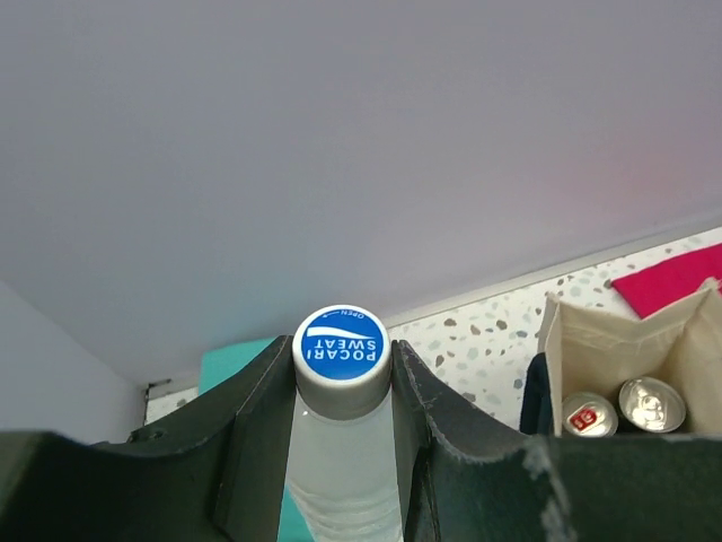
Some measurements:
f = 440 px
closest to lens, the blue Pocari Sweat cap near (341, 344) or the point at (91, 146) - the blue Pocari Sweat cap near (341, 344)
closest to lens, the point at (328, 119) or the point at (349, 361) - the point at (349, 361)
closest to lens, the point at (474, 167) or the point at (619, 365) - the point at (619, 365)
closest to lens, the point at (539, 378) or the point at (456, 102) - the point at (539, 378)
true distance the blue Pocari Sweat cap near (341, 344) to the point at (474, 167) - 48 centimetres
